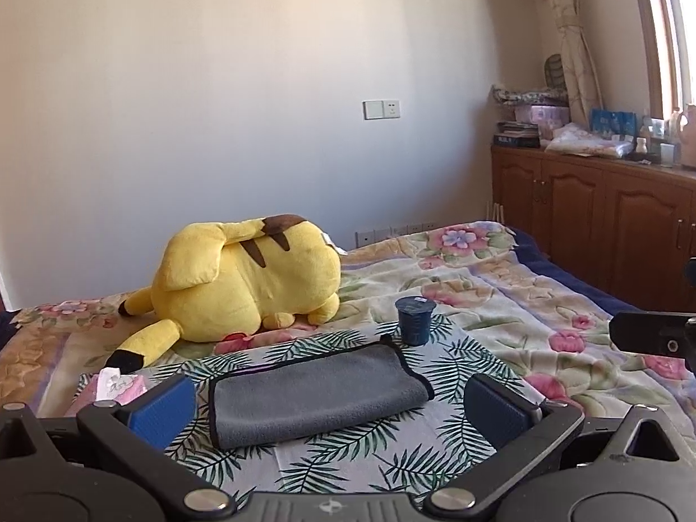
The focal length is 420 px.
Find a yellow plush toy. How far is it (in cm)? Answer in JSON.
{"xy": [224, 280], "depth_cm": 75.3}
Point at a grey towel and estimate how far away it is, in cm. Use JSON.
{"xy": [330, 392], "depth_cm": 55.6}
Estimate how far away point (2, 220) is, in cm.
143.4
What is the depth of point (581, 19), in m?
1.40
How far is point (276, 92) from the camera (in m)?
1.60
